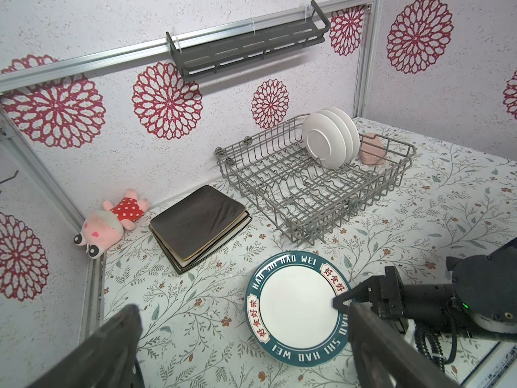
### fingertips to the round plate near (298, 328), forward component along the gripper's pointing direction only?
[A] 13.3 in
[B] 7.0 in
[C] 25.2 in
[B] 7.0 in

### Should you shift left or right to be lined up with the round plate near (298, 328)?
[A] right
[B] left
[A] right

